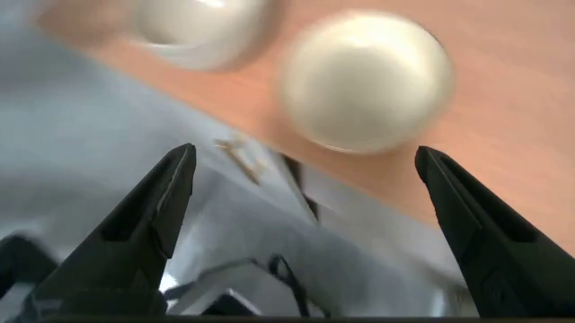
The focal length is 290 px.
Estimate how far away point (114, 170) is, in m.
0.69
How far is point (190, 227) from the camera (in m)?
1.06
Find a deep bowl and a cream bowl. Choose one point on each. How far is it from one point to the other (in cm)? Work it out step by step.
Deep bowl: at (199, 26), depth ≈ 33.5 cm
Cream bowl: at (367, 80), depth ≈ 27.5 cm
Difference across the image ≈ 19.3 cm
Depth difference = 33.5 - 27.5 = 6.0 cm
Straight-line distance = sqrt(difference across the image^2 + depth difference^2) = sqrt(19.3^2 + 6.0^2) = 20.2 cm
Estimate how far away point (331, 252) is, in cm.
94.9
